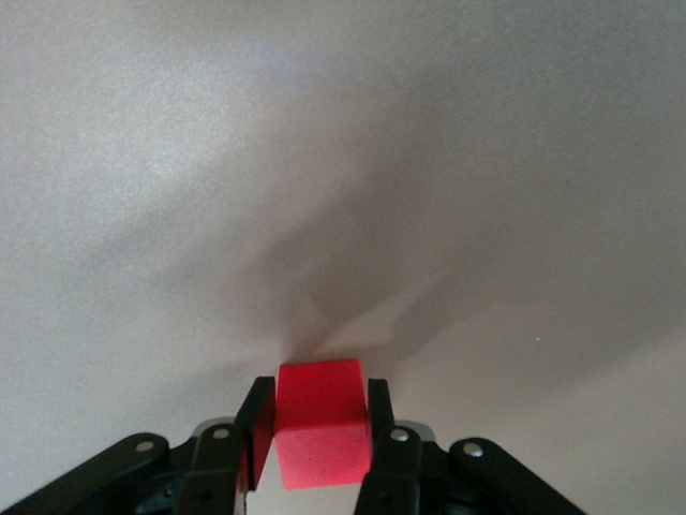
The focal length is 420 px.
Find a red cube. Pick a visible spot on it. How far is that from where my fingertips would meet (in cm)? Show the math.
Where the fingertips would meet: pixel (320, 419), depth: about 16.4 cm
Red cube: pixel (319, 424), depth: about 14.8 cm
Ahead = object depth - fingertip depth = 14.8 - 16.4 = -1.6 cm
Right of the fingertips: about 0.1 cm
Down from the fingertips: about -0.4 cm
Total distance = sqrt(ahead^2 + right^2 + down^2) = sqrt((-1.6)^2 + 0.1^2 + (-0.4)^2) = 1.7 cm
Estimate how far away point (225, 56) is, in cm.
12.6
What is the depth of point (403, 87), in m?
0.134
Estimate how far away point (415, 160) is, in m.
0.145
